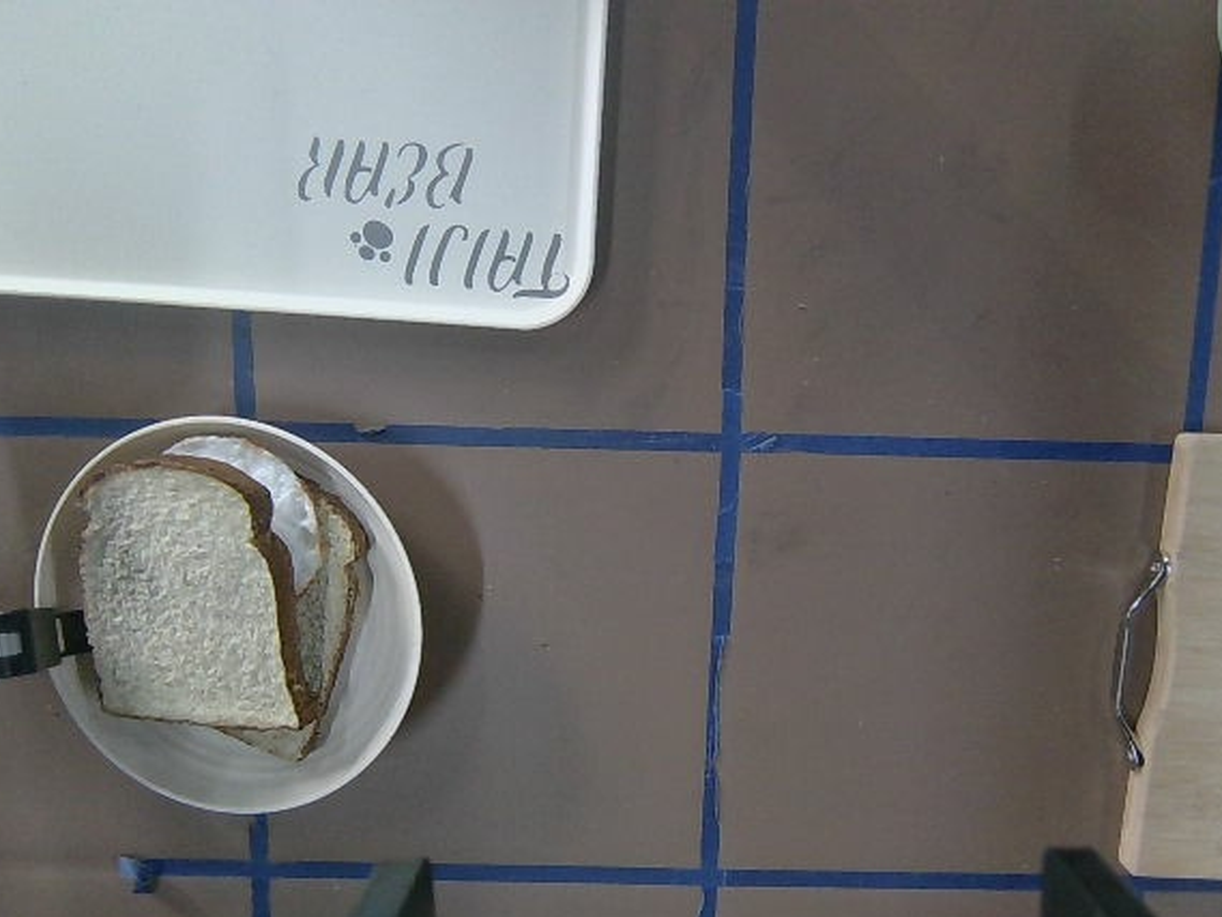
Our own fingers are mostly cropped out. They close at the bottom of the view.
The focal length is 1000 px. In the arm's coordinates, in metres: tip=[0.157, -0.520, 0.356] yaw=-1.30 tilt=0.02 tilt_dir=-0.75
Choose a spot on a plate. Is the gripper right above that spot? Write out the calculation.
Plate: pixel (202, 767)
Going straight down, the gripper lands at: (670, 559)
Offset right in the picture ≈ -0.242 m
Offset up in the picture ≈ -0.102 m
Picture right, in the arm's axes = (cos(yaw), sin(yaw)) = (cos(-1.30), sin(-1.30)) = (0.267, -0.964)
Picture up, in the arm's axes = (-sin(yaw), cos(yaw)) = (0.964, 0.267)
Move = offset right · picture right + offset up · picture up = -0.242 · (0.267, -0.964) + (-0.102) · (0.964, 0.267) = (-0.163, 0.206) m
Goal = tip + move = (0.157, -0.520) + (-0.163, 0.206) = (-0.006, -0.314) m
Distance to move = √((-0.163)² + 0.206²) = 0.263 m
Lined up (within 0.02 m)? 0.263 ≥ 0.02, so no
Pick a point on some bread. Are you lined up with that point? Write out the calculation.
Bread: pixel (187, 580)
Going straight down, the gripper lands at: (670, 559)
Offset right in the picture ≈ -0.227 m
Offset up in the picture ≈ 0.001 m
Picture right, in the arm's axes = (cos(yaw), sin(yaw)) = (cos(-1.30), sin(-1.30)) = (0.267, -0.964)
Picture up, in the arm's axes = (-sin(yaw), cos(yaw)) = (0.964, 0.267)
Move = offset right · picture right + offset up · picture up = -0.227 · (0.267, -0.964) + 0.001 · (0.964, 0.267) = (-0.060, 0.219) m
Goal = tip + move = (0.157, -0.520) + (-0.060, 0.219) = (0.097, -0.301) m
Distance to move = √((-0.060)² + 0.219²) = 0.227 m
Lined up (within 0.02 m)? 0.227 ≥ 0.02, so no
